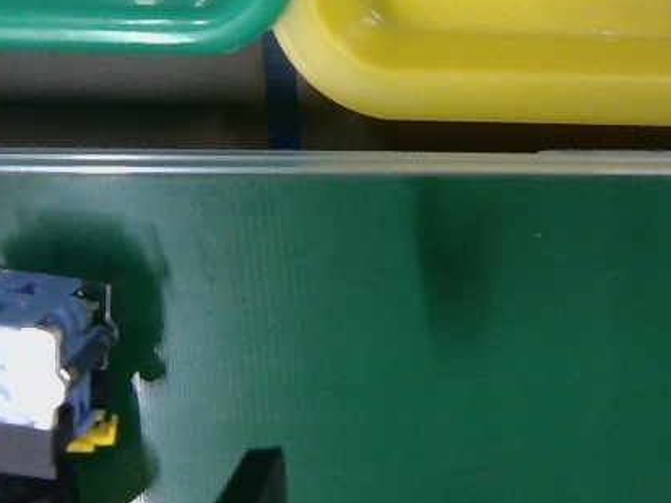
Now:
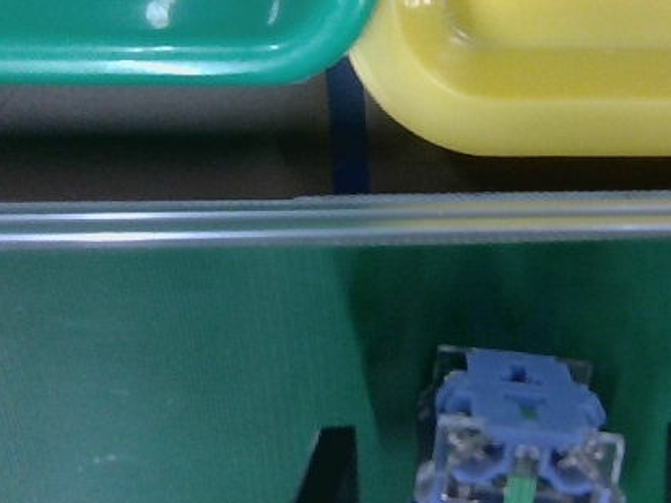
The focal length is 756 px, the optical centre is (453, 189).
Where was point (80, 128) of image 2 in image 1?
[48, 94]
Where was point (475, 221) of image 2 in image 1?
[363, 164]
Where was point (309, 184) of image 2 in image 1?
[247, 147]
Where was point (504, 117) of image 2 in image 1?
[405, 86]
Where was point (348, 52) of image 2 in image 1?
[272, 28]
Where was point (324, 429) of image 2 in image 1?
moved
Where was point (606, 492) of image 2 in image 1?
moved
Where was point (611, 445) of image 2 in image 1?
moved
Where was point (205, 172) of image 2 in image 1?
[156, 135]
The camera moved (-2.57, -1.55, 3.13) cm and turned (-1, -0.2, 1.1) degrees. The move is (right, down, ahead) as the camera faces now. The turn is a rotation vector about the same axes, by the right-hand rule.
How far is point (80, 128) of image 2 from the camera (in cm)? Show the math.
In image 1: (48, 94)
Lens distortion: small
Corrected for the turn = (48, 94) rotated by (1, 0.2, -1.1) degrees = (49, 89)
Shift in y = 89 - 128 = -39 px
Pixels from centre = 89 - 189 = -100 px
Depth = (focal length * move down - pixels from centre * move ahead) / shift = (756 * (-1.55) - (-100) * 3.13) / (-39) = (-1171.8 - (-313)) / (-39) = -858.8 / (-39) = 22.0 cm
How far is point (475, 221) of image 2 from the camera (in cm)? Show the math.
In image 1: (363, 164)
Lens distortion: small
Corrected for the turn = (363, 164) rotated by (1, 0.2, -1.1) degrees = (365, 153)
Shift in x = 365 - 475 = -110 px
Pixels from centre = 365 - 453 = -88 px
Depth = (focal length * move right - pixels from centre * move ahead) / shift = (756 * (-2.57) - (-88) * 3.13) / (-110) = (-1942.92 - (-275.44)) / (-110) = -1667.48 / (-110) = 15.2 cm
